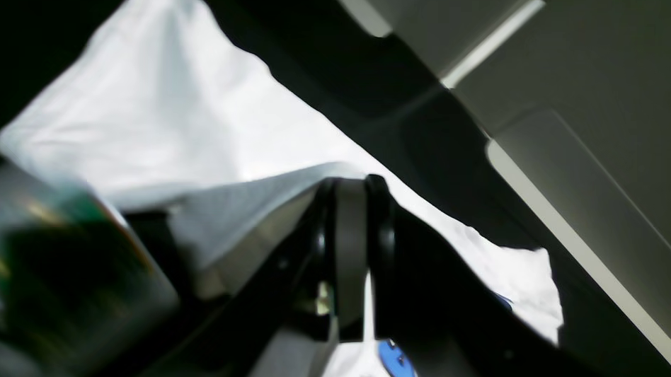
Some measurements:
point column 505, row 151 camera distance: 62.7 cm
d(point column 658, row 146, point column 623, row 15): 18.7 cm
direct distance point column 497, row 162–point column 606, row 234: 22.6 cm
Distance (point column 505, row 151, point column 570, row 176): 10.6 cm
